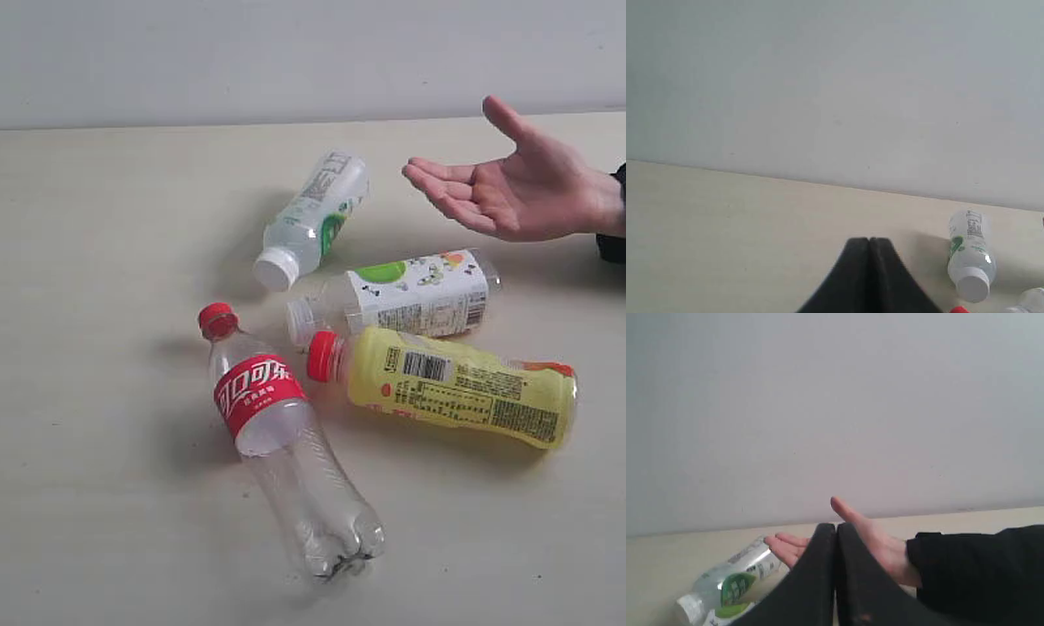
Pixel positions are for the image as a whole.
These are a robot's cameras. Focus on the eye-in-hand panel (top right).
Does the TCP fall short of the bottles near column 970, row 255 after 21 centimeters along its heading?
yes
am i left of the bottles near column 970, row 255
yes
